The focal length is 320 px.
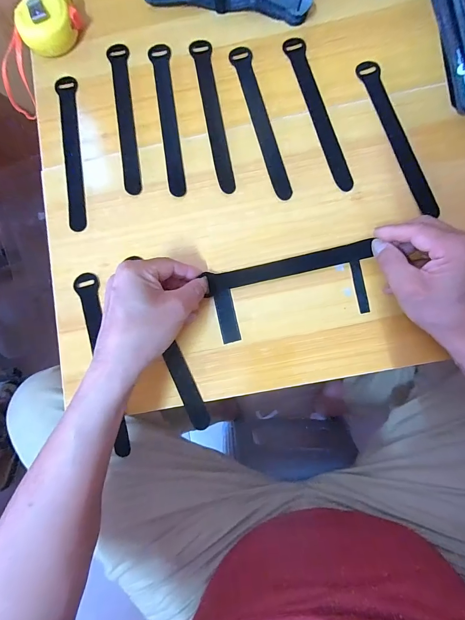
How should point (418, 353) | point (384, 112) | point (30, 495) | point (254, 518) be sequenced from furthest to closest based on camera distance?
point (254, 518), point (384, 112), point (418, 353), point (30, 495)

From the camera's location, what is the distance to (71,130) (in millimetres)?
386

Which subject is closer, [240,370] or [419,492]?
[240,370]

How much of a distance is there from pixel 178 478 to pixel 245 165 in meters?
0.391

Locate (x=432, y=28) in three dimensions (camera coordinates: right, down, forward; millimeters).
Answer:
(231, -325, 367)

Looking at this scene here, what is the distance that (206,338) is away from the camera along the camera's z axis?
0.342 meters

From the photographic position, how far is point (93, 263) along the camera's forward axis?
361mm

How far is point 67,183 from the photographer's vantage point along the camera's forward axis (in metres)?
0.377

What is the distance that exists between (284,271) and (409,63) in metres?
0.279

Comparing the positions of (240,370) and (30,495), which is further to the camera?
(240,370)

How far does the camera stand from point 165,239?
0.363 m

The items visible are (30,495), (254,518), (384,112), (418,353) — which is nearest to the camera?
(30,495)

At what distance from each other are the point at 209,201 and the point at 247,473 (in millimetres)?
372

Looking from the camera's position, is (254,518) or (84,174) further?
(254,518)

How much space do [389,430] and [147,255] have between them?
41.1 cm

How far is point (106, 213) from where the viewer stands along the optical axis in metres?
0.372

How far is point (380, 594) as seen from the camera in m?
0.247

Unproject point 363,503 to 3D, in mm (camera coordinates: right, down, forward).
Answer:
(170, 250, 412)

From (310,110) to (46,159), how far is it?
31.6 cm

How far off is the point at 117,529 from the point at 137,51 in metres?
0.568

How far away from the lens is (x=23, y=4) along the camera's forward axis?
0.377 meters

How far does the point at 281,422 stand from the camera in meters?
0.797

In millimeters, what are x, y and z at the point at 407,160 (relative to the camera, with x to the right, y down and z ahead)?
(191, -163, 349)
